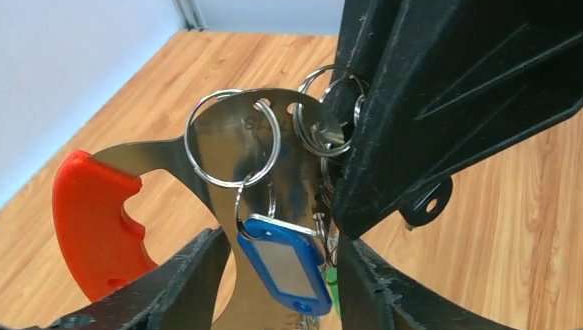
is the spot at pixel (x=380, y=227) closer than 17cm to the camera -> Nope
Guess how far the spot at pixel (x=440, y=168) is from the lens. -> The camera is 13cm from the spot at pixel (x=440, y=168).
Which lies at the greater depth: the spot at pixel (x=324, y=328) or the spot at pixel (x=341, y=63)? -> The spot at pixel (x=324, y=328) is the farther one.
